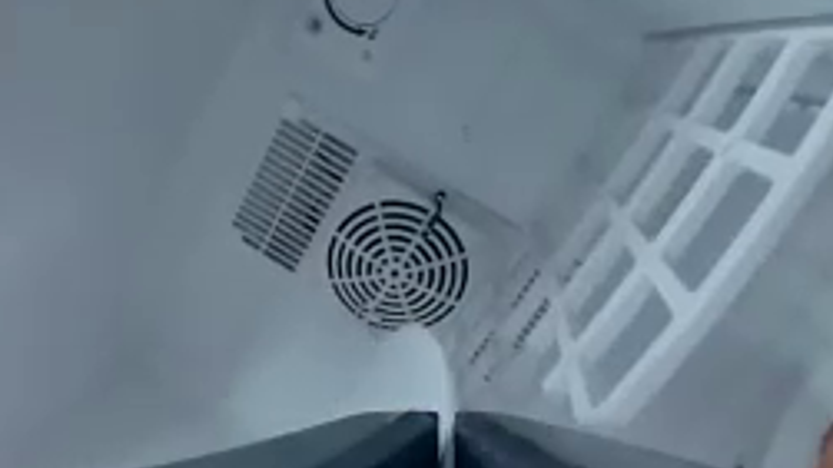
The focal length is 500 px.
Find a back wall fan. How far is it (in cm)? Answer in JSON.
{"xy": [383, 263], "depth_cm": 27.8}
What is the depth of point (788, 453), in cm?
23.0
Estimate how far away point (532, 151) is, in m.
0.26
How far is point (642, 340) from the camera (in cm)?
10.7
